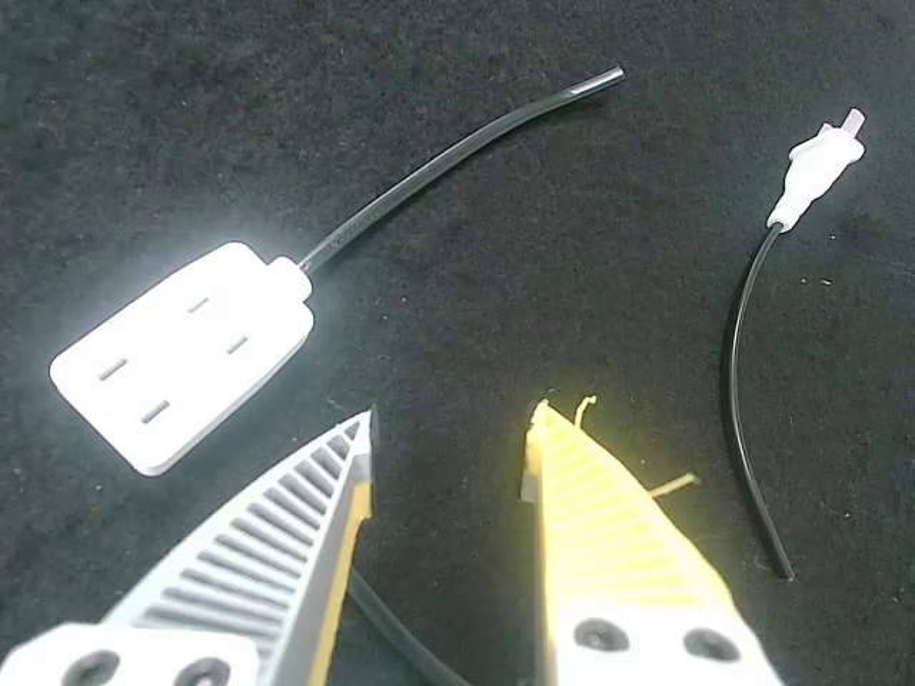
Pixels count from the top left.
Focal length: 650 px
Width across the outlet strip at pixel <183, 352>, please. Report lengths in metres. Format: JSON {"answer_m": 0.029}
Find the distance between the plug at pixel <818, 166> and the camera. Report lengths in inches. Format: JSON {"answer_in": 9.4}
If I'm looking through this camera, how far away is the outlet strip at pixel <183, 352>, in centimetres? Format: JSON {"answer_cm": 13.0}
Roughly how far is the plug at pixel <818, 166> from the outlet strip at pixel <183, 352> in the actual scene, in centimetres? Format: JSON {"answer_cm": 22.7}
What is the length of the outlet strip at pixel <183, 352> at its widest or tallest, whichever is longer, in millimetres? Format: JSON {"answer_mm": 53}
